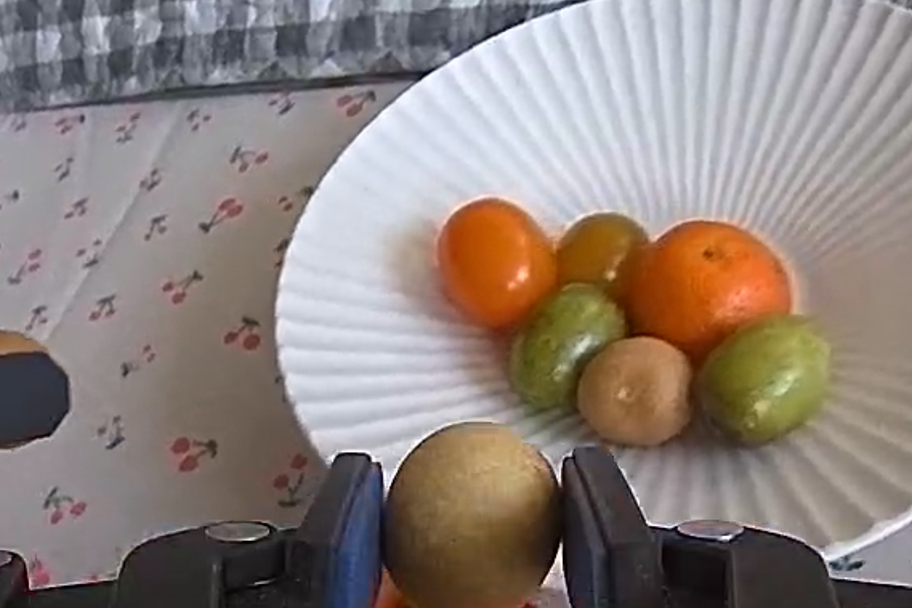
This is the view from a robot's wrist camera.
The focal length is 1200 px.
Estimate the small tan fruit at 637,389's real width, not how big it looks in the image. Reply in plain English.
Approximately 2.8 cm.

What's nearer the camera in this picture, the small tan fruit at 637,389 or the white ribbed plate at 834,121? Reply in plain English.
The small tan fruit is closer to the camera.

